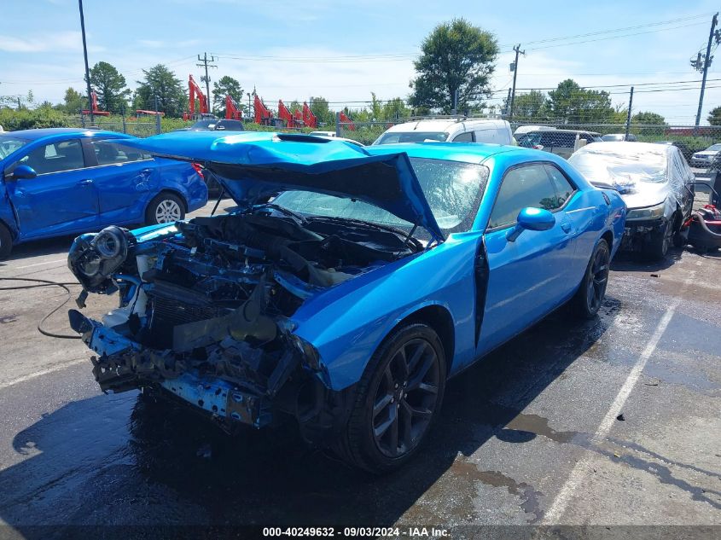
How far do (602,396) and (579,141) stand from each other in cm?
1468

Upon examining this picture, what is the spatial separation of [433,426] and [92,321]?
83.5 inches

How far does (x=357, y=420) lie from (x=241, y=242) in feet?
4.44

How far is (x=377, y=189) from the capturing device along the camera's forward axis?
307 cm

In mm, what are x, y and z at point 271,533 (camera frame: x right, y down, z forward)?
(-410, 1217, 2619)

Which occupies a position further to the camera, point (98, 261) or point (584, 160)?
point (584, 160)

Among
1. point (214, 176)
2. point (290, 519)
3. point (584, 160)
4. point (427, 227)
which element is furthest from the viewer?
point (584, 160)

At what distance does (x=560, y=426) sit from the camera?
3596mm

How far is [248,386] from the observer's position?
2730 mm

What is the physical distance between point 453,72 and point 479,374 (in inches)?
1863

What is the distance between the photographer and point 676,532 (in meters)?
2.67

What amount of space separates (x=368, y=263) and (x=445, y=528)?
4.70ft

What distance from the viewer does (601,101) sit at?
21.2 meters

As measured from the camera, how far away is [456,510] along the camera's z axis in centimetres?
279

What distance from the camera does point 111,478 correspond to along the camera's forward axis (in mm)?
3021

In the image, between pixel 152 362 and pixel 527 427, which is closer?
pixel 152 362

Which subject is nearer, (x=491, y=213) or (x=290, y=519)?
(x=290, y=519)

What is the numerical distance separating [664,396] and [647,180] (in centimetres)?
536

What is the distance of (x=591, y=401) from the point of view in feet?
13.0

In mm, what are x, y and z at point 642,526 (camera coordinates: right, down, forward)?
(1349, 1227, 2709)

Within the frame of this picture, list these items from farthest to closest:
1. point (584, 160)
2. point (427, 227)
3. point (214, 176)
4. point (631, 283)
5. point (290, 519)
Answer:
point (584, 160) > point (631, 283) > point (214, 176) > point (427, 227) > point (290, 519)

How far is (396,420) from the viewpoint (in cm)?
299

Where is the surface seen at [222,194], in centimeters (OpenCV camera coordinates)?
(-109, -60, 448)
